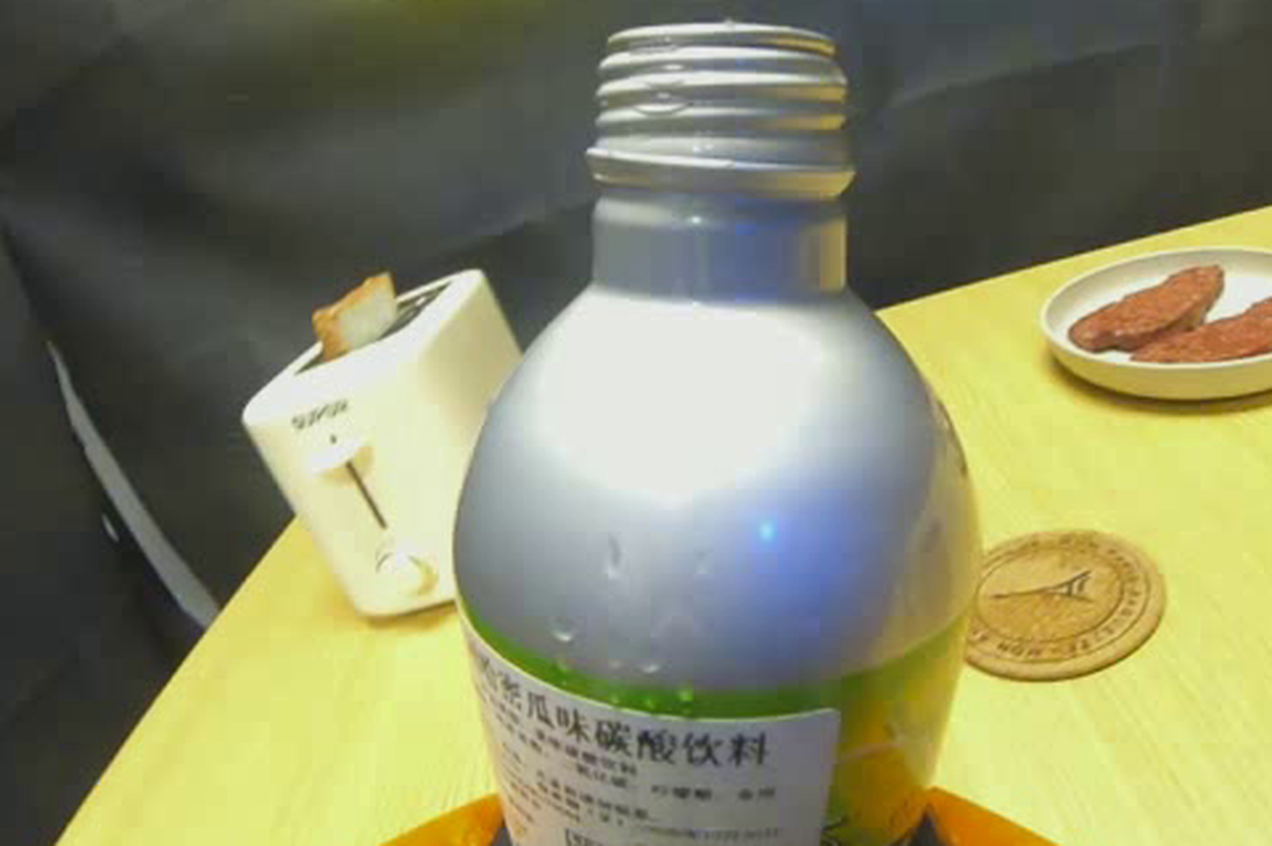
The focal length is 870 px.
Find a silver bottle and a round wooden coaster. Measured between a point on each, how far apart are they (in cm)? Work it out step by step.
Silver bottle: at (715, 532), depth ~ 7.7 cm
Round wooden coaster: at (1067, 601), depth ~ 31.8 cm
Gap across the image ~ 14.8 cm
Depth gap = 31.8 - 7.7 = 24.1 cm
Distance = sqrt(gap across the image**2 + depth gap**2) = sqrt(14.8**2 + 24.1**2) = 28.3 cm
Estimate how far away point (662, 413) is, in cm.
7.9
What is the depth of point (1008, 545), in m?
0.36
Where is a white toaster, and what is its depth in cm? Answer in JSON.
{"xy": [379, 440], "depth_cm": 39.7}
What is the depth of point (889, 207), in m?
0.70
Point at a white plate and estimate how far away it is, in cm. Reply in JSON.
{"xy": [1196, 363], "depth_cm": 40.6}
